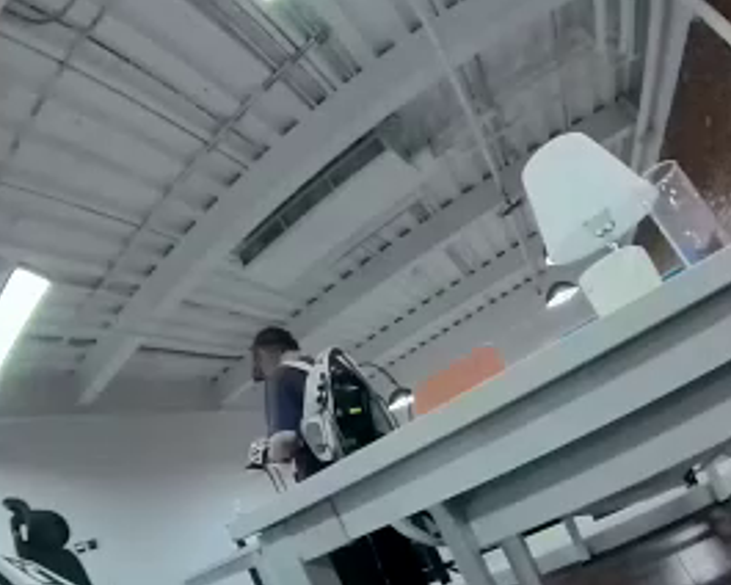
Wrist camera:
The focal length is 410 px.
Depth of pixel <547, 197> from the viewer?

Close to 704 mm.

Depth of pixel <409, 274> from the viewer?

Close to 4910 mm.

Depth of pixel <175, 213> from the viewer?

Close to 2945 mm.

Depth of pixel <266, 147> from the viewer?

Close to 2885 mm.

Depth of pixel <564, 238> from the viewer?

Close to 679 mm.

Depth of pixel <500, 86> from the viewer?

Close to 3126 mm.

